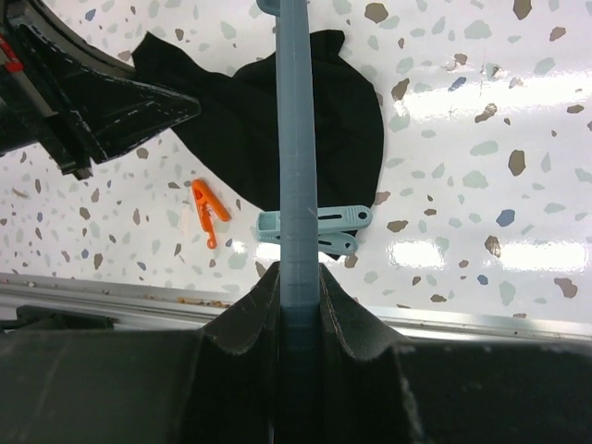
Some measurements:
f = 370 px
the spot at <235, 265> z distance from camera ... 41.1 cm
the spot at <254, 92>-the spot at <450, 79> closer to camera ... the spot at <450, 79>
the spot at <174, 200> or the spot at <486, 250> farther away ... the spot at <174, 200>
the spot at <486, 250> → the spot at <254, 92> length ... 25.8 cm
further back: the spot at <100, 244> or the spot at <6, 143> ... the spot at <100, 244>
